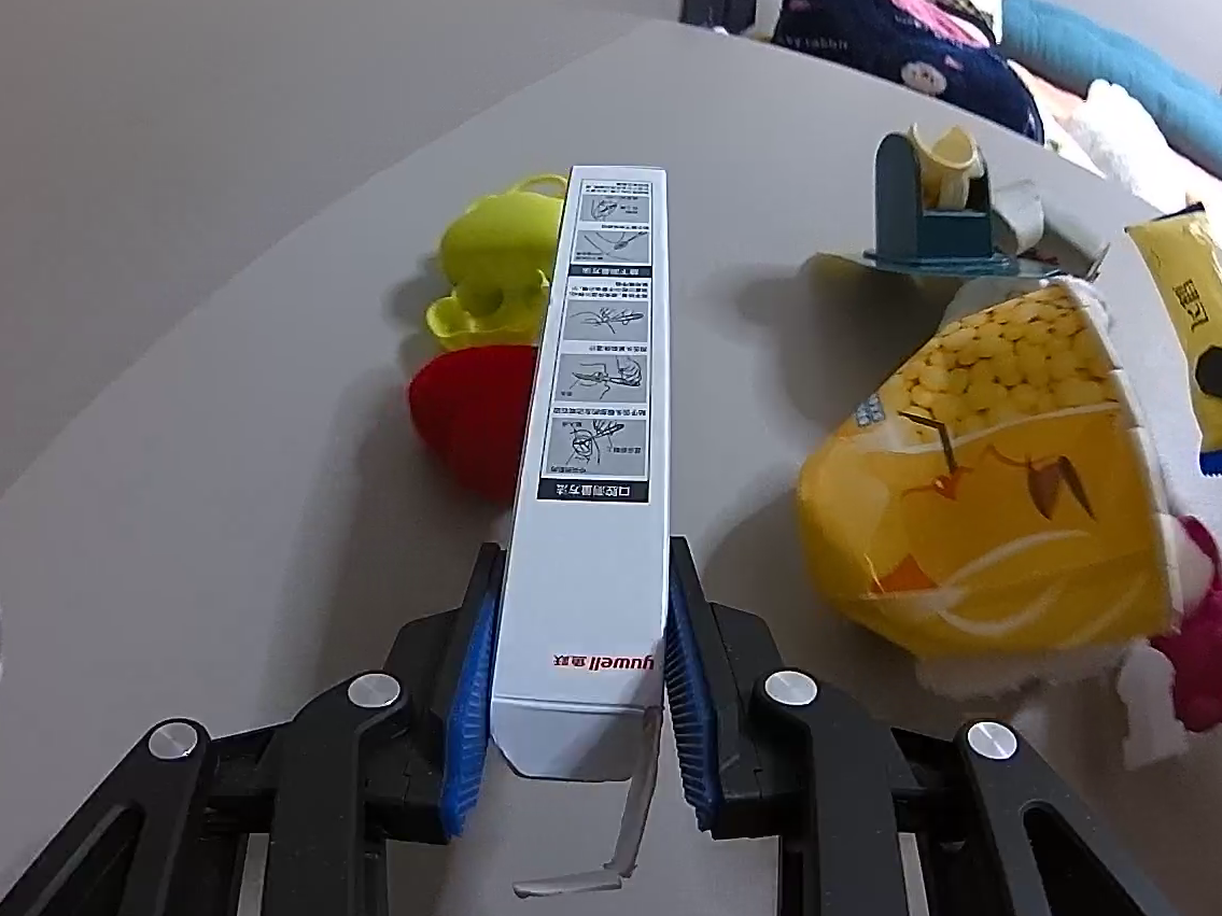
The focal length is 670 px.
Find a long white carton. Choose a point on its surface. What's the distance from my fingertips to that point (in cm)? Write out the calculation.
Where the fingertips would meet: pixel (585, 590), depth ≈ 13.1 cm
Long white carton: pixel (600, 421), depth ≈ 11.9 cm
Ahead = object depth − fingertip depth = 11.9 − 13.1 = -1.2 cm
Right of the fingertips ≈ 0.3 cm
Down from the fingertips ≈ -3.4 cm
Total distance = √(ahead² + right² + down²) = √((-1.2)² + 0.3² + (-3.4)²) = 3.6 cm
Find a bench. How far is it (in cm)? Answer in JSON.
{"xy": [239, 399], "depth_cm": 19.8}
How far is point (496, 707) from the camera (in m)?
0.091
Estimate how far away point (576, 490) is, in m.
0.110
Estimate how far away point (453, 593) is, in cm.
16.0
